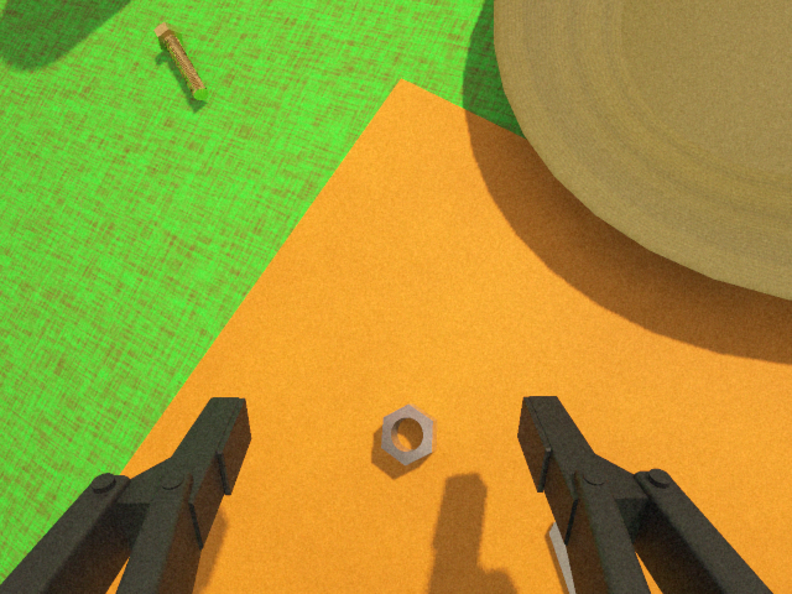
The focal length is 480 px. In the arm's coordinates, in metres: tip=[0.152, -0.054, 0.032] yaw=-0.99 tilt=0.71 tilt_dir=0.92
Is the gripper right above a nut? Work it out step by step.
Nut: at (394, 439)
Where the gripper would land if lowered vertically: (414, 414)
Error right in the image ≈ -0.009 m
Error up in the image ≈ -0.010 m
Image right, in the arm's axes = (cos(yaw), sin(yaw)) = (cos(-0.99), sin(-0.99)) = (0.549, -0.836)
Image up, in the arm's axes = (-sin(yaw), cos(yaw)) = (0.836, 0.549)
Move = error right * image right + error up * image up = -0.009 * (0.549, -0.836) + (-0.010) * (0.836, 0.549) = (-0.013, 0.002) m
Goal = tip + move = (0.152, -0.054) + (-0.013, 0.002) = (0.139, -0.052) m
Length of the move = sqrt((-0.013)^2 + 0.002^2) = 0.013 m
Lined up (within 0.02 m)? 0.013 < 0.02, so yes
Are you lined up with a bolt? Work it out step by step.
Bolt: at (176, 45)
Where the gripper would land if lowered vertically: (414, 414)
Error right in the image ≈ -0.128 m
Error up in the image ≈ 0.192 m
Image right, in the arm's axes = (cos(yaw), sin(yaw)) = (cos(-0.99), sin(-0.99)) = (0.549, -0.836)
Image up, in the arm's axes = (-sin(yaw), cos(yaw)) = (0.836, 0.549)
Move = error right * image right + error up * image up = -0.128 * (0.549, -0.836) + 0.192 * (0.836, 0.549) = (0.090, 0.212) m
Goal = tip + move = (0.152, -0.054) + (0.090, 0.212) = (0.242, 0.158) m
Length of the move = sqrt(0.090^2 + 0.212^2) = 0.230 m
Lined up (within 0.02 m)? 0.230 >= 0.02, so no
